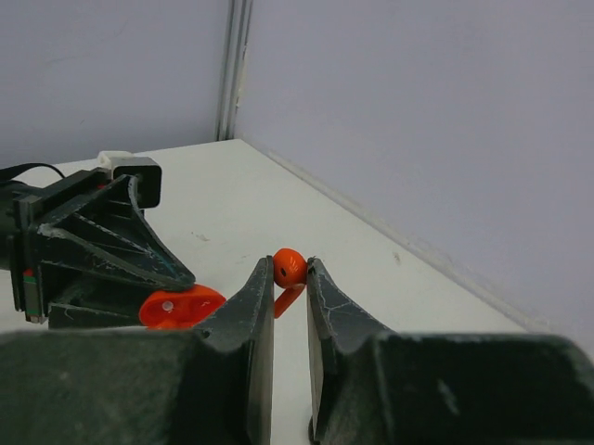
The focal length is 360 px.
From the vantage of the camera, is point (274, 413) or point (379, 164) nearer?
point (274, 413)

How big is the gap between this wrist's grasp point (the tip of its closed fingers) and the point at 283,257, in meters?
0.009

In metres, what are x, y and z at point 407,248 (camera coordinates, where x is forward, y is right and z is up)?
(0.582, 0.179, -0.041)

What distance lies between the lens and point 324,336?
74 mm

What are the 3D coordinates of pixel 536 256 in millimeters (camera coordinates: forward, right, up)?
(458, 307, -42)

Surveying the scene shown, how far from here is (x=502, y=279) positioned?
1.631 ft

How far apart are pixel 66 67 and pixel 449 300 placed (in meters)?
0.670

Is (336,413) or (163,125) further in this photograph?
(163,125)

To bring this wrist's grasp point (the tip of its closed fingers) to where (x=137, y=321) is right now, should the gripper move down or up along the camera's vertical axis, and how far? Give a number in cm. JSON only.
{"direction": "down", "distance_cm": 3.8}

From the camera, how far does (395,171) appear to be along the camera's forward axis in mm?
567

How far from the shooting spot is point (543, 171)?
0.428 metres

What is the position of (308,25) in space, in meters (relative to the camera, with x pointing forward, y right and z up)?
(0.602, 0.020, 0.332)

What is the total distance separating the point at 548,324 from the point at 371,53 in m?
0.449

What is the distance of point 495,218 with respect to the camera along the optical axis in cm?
48.1

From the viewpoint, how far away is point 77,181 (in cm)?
23.1

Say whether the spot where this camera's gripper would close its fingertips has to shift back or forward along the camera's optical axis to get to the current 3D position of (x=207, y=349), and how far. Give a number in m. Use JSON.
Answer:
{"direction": "back", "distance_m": 0.109}

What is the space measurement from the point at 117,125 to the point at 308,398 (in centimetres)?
57.8

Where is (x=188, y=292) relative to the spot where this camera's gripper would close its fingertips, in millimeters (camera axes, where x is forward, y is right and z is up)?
(47, -57, -21)

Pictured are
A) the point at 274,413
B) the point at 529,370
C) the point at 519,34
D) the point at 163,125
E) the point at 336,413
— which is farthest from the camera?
the point at 163,125

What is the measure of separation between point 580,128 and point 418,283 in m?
0.267

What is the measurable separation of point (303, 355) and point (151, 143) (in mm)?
545

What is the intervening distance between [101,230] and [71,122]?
1.670 feet

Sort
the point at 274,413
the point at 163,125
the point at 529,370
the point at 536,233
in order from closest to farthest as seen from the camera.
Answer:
the point at 529,370, the point at 274,413, the point at 536,233, the point at 163,125

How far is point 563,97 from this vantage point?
1.295 ft

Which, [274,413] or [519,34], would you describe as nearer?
[274,413]

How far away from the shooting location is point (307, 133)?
0.671m

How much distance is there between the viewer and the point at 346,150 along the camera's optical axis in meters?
0.621
